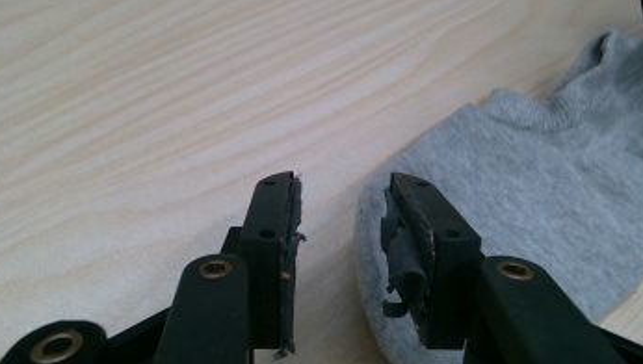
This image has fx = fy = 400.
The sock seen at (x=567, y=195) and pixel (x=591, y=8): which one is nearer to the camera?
sock seen at (x=567, y=195)

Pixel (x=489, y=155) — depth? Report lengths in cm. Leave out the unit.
14.6

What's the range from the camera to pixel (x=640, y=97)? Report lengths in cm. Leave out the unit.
16.6

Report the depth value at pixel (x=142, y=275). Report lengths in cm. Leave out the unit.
12.0

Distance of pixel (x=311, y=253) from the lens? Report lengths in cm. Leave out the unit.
12.8

